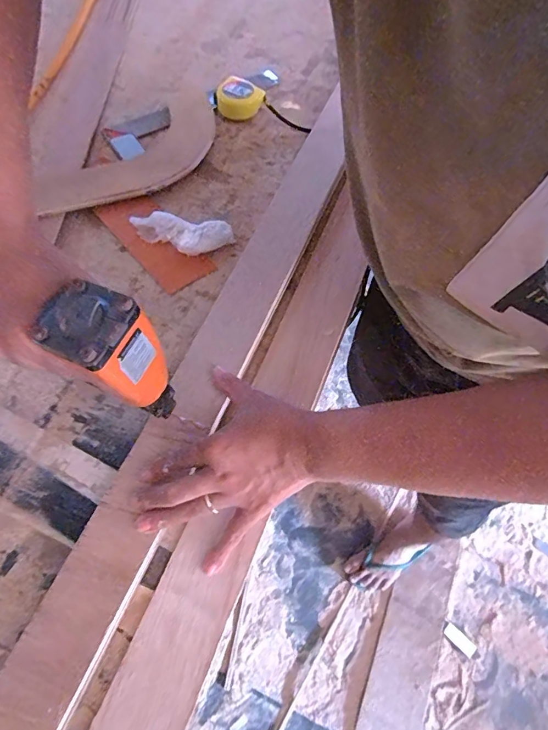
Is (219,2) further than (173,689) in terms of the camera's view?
Yes

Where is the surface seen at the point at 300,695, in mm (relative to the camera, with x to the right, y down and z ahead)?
(63, 781, 1009)

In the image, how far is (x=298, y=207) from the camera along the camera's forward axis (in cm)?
54.9

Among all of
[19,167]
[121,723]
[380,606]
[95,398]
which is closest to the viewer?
[19,167]

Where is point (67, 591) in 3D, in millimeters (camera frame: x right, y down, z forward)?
(-176, 194, 365)

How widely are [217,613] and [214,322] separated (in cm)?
28.7

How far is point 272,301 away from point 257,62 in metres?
0.523

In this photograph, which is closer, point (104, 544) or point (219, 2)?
point (104, 544)

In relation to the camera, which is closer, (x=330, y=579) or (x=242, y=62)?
(x=242, y=62)

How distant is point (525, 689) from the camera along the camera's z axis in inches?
39.68

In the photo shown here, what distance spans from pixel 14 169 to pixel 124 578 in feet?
1.089

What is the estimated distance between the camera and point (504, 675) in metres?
1.022

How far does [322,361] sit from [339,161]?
0.966 ft

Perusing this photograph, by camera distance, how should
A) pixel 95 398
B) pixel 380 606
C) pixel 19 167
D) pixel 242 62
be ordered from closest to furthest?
1. pixel 19 167
2. pixel 95 398
3. pixel 242 62
4. pixel 380 606

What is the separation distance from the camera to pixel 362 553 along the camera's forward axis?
1.107 metres

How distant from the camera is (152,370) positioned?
1.102 ft

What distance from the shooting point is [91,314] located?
0.282 m

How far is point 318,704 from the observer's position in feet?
3.282

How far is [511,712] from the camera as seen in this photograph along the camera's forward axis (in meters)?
0.989

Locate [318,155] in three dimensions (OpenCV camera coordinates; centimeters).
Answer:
(6.1, -29.1, 59.2)

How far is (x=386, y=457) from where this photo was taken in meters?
0.312

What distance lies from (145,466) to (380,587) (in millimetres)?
900

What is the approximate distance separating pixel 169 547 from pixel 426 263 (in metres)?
0.332
